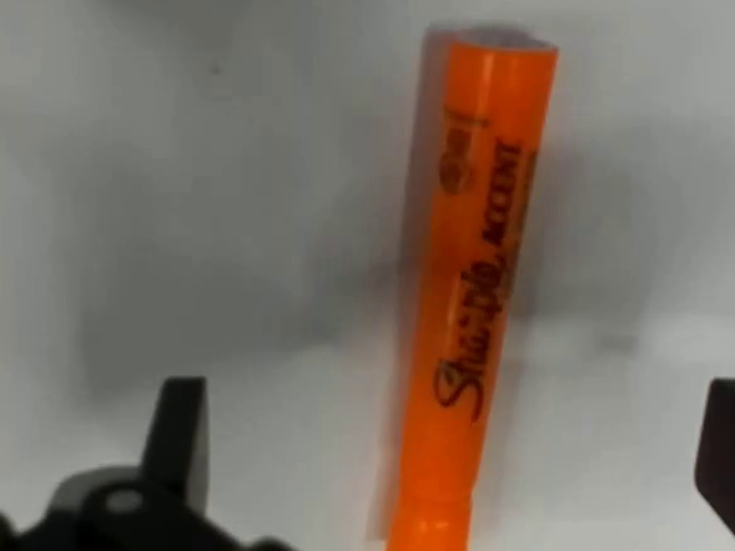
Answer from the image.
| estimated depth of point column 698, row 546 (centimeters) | 21.8 |
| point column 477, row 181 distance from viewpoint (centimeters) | 15.8 |
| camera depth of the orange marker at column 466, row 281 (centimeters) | 16.5 |
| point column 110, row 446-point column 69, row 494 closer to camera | point column 69, row 494 |
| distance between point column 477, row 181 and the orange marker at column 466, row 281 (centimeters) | 1.8 |
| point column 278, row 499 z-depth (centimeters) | 20.0 |
